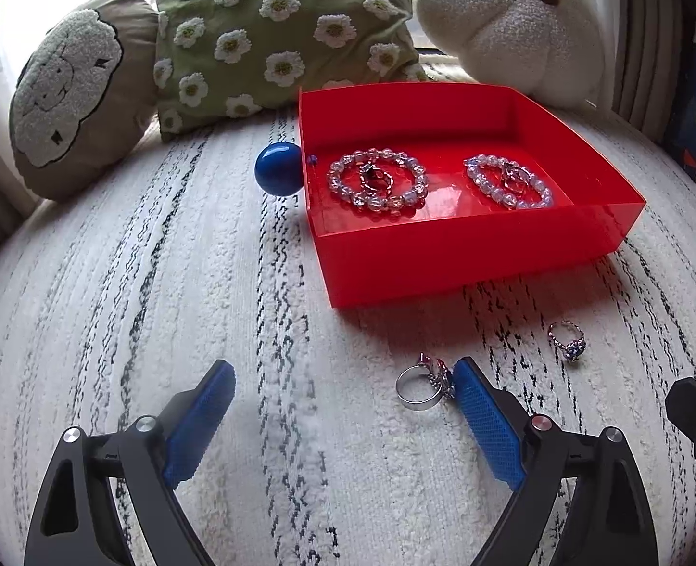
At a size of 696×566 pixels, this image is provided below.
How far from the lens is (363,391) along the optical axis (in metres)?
0.120

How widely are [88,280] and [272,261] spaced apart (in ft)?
0.578

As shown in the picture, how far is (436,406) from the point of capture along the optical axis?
113 millimetres

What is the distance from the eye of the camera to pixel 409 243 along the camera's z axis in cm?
10.8

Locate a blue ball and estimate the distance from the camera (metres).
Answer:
(278,169), 0.156 metres

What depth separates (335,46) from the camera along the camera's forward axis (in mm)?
250

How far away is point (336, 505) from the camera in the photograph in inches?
3.60

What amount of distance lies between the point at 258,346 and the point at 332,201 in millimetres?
105

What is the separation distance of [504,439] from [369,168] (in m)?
0.177

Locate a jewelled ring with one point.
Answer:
(567,340)

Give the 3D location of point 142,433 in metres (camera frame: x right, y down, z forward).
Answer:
(-0.056, 0.042, 0.059)

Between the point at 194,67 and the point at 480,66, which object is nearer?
the point at 194,67

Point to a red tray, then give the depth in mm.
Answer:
(461,270), 128 mm

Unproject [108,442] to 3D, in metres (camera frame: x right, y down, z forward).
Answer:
(-0.068, 0.046, 0.054)

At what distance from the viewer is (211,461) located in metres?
0.103

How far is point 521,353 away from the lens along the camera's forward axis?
0.121 metres

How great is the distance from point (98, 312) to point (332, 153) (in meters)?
0.222

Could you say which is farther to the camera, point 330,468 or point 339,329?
point 339,329

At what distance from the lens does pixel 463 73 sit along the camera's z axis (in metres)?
0.394

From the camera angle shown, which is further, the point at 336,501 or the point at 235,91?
the point at 235,91

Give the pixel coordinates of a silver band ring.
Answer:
[415, 388]
